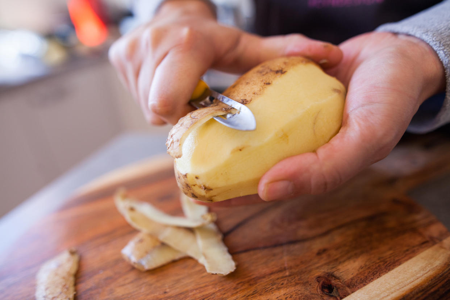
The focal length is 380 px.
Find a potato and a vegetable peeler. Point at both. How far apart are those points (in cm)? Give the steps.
Potato: pixel (275, 137), depth ≈ 22.8 cm
Vegetable peeler: pixel (226, 119), depth ≈ 22.5 cm
Gap across the image ≈ 3.1 cm
Depth gap = 22.8 - 22.5 = 0.3 cm
Distance = sqrt(gap across the image^2 + depth gap^2) = sqrt(3.1^2 + 0.3^2) = 3.1 cm
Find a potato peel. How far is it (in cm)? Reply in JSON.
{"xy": [169, 218], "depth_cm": 30.3}
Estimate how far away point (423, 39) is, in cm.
26.3
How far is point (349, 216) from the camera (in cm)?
29.5
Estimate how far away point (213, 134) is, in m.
0.231
